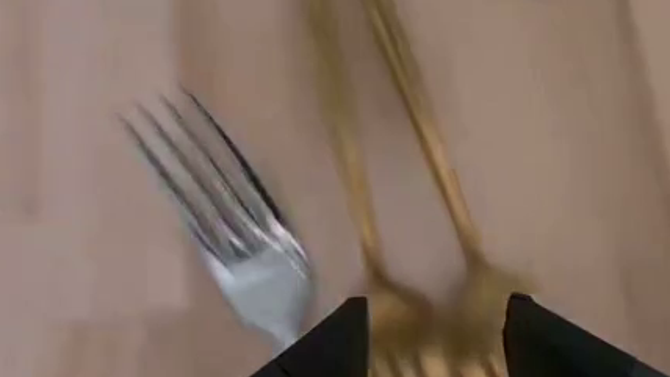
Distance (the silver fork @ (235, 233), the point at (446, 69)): 7.8 cm
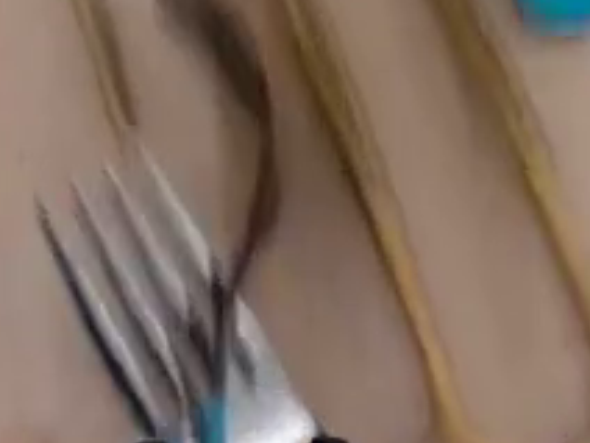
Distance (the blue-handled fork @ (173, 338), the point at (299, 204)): 3.5 cm
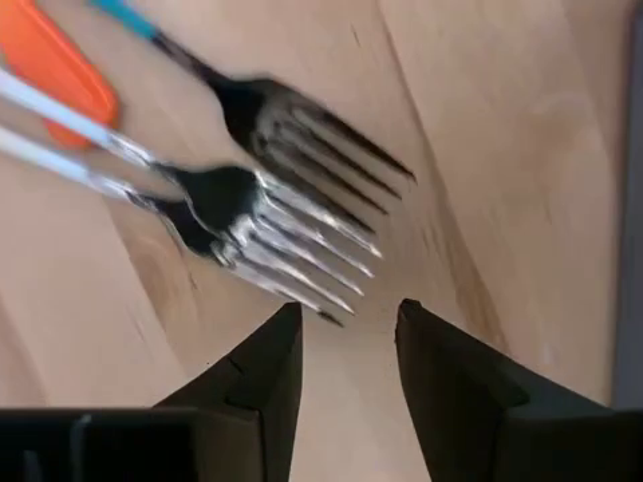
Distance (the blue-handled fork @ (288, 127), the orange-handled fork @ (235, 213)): 2.8 cm
